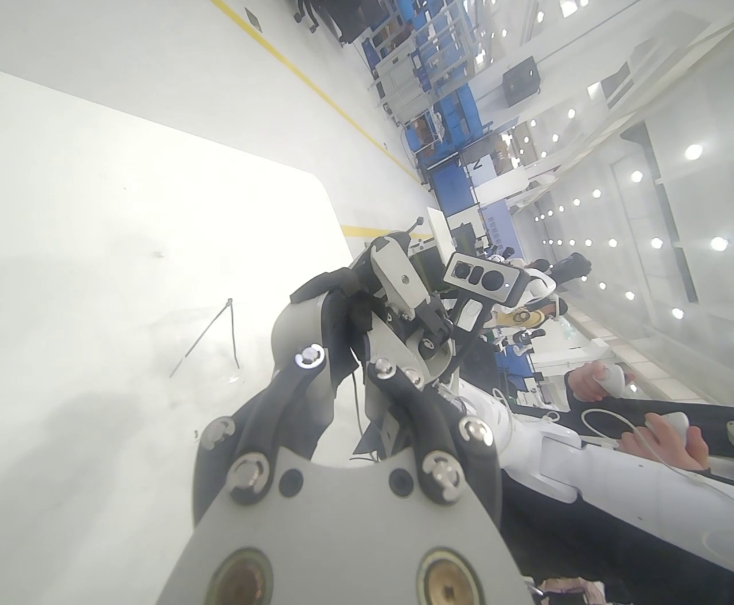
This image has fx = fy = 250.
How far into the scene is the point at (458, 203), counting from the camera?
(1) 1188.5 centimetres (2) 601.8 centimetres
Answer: 2
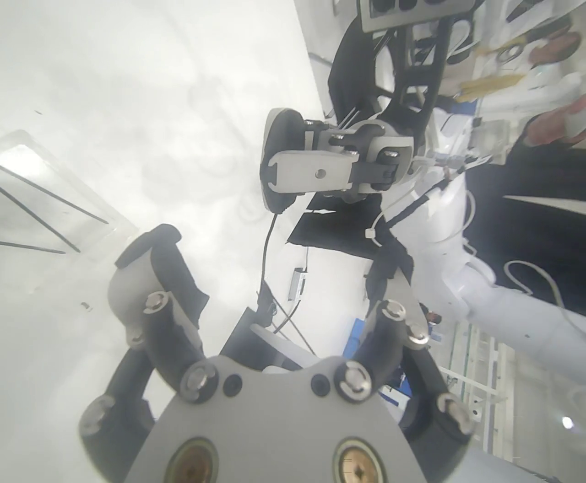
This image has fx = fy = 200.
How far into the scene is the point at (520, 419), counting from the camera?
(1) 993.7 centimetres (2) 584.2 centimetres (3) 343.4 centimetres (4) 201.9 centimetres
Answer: 3
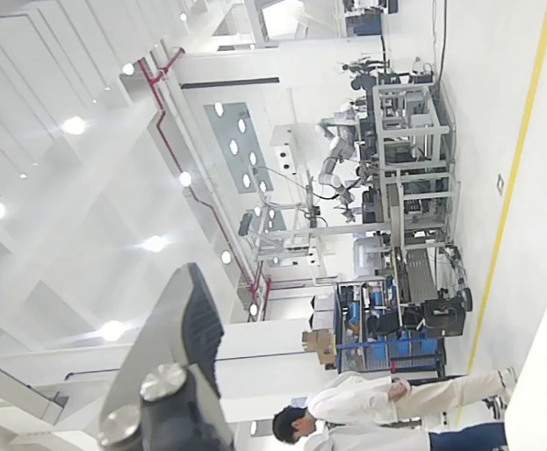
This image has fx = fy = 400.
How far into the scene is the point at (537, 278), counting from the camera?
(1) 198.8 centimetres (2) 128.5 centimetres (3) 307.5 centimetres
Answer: 1
